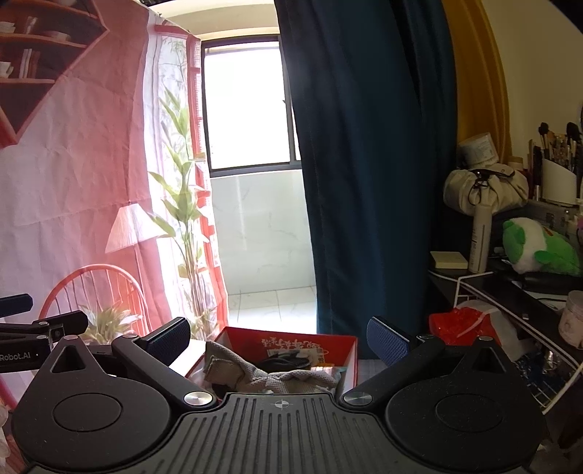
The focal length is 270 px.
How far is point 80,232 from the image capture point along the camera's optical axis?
1.839 feet

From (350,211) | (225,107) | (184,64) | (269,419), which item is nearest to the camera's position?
(269,419)

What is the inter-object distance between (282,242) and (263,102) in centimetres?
120.6

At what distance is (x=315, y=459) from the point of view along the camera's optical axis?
4.0cm

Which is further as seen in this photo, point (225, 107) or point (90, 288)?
point (225, 107)

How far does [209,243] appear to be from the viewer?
1185mm

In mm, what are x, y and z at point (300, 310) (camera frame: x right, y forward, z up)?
(158, 1987, -403)

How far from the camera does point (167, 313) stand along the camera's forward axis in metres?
0.92

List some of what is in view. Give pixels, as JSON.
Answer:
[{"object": "red box", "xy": [350, 350]}]

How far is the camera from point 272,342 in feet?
1.97

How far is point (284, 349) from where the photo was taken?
596mm

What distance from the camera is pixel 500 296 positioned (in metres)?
0.40

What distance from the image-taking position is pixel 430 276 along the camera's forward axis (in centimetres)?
56.3

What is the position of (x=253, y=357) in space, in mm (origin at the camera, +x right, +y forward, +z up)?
(-61, 623, -244)

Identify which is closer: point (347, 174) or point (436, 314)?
point (436, 314)

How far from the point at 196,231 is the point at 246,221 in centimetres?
113.1

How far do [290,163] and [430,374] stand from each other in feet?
7.38

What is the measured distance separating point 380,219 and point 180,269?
0.75m
